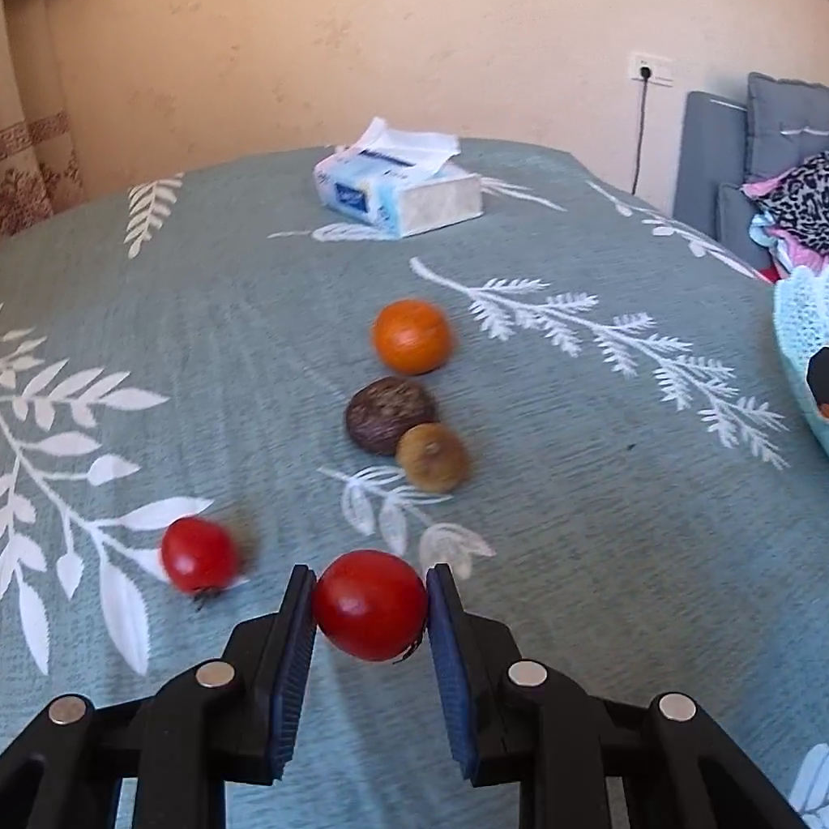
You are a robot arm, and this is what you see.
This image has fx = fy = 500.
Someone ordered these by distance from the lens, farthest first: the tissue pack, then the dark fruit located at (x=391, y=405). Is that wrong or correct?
Correct.
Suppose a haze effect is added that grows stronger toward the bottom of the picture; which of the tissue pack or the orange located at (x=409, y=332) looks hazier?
The orange.
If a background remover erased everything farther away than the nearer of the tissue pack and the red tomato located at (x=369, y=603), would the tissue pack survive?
No.
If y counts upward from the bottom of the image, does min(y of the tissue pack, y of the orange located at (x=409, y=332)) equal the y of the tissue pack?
No.
